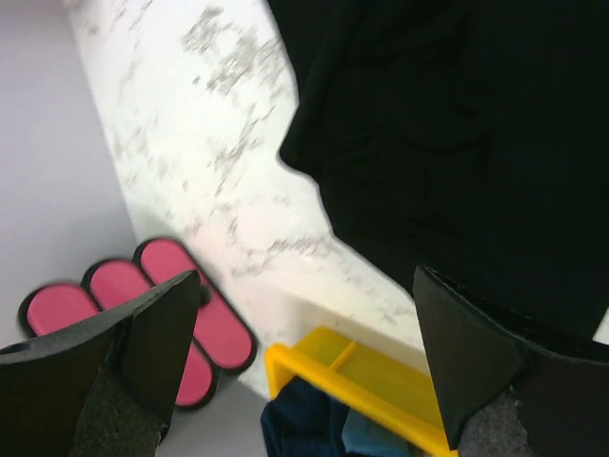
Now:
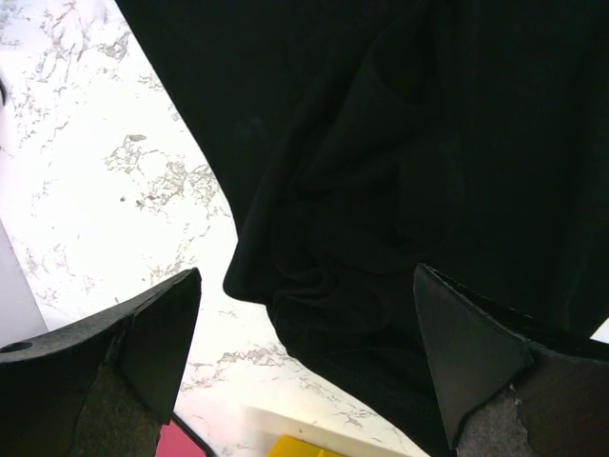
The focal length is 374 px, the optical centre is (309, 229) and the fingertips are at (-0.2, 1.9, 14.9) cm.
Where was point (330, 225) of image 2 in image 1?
[392, 93]
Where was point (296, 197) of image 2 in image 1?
[360, 60]
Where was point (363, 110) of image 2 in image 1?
out of view
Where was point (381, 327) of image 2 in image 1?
[430, 211]
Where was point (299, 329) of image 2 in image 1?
[346, 201]
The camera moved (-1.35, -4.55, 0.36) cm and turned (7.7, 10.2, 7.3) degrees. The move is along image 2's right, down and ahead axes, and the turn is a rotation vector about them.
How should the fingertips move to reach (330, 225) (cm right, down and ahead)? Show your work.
In image 1: (392, 93)
Lens distortion: small
Without the rotation = (392, 93) rotated by (-7.7, -10.2, -7.3) degrees = (309, 145)
Parallax in y = 145 − 225 = -80 px
Pixels from centre = 145 − 229 = -84 px
Depth = (focal length × move down − pixels from centre × move ahead) / parallax = (374 × (-4.55) − (-84) × 0.36) / (-80) = (-1701.7 − (-30.24)) / (-80) = -1671.46 / (-80) = 20.9 cm
Right of the camera = (x − centre x) × depth / focal length = (330 − 309) × 20.9 / 374 = 1.2 cm
Down from the camera = (y − centre y) × depth / focal length = (225 − 229) × 20.9 / 374 = -0.2 cm
From the fingertips = (right, down, depth) − fingertips = (1.2, -0.2, 20.9) − (-0.2, 1.9, 14.9) = (1.4, -2.1, 6.0) cm
Is that point where the fingertips would close? no
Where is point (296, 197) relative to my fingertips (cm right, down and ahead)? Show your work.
In image 1: (360, 60)
Lens distortion: small
Without the rotation = (360, 60) rotated by (-7.7, -10.2, -7.3) degrees = (275, 117)
Parallax in y = 117 − 197 = -80 px
Pixels from centre = 117 − 229 = -112 px
Depth = (focal length × move down − pixels from centre × move ahead) / parallax = (374 × (-4.55) − (-112) × 0.36) / (-80) = (-1701.7 − (-40.32)) / (-80) = -1661.38 / (-80) = 20.8 cm
Right of the camera = (x − centre x) × depth / focal length = (296 − 309) × 20.8 / 374 = -0.7 cm
Down from the camera = (y − centre y) × depth / focal length = (197 − 229) × 20.8 / 374 = -1.8 cm
From the fingertips = (right, down, depth) − fingertips = (-0.7, -1.8, 20.8) − (-0.2, 1.9, 14.9) = (-0.5, -3.7, 5.9) cm
Is that point where the fingertips would close? no
